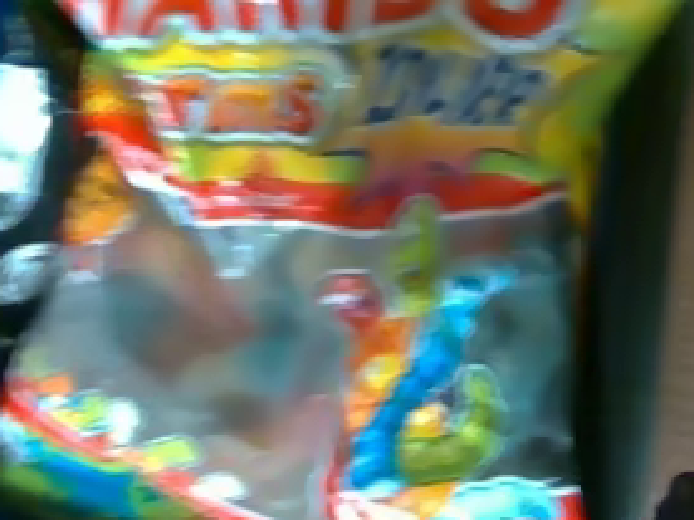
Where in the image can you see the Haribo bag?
(310, 224)

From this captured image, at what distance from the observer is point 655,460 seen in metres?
0.226

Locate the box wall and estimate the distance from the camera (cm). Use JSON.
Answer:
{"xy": [657, 297], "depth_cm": 22.5}

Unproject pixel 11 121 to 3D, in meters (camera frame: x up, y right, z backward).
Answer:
(0.031, -0.075, -0.175)

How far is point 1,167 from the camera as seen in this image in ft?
0.573

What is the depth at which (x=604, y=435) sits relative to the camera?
0.228 m

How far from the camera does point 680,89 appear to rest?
0.223 metres

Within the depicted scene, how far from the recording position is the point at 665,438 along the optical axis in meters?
0.225

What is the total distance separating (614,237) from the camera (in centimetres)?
22.6

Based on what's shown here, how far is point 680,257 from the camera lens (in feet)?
0.735

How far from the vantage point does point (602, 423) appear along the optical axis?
228mm
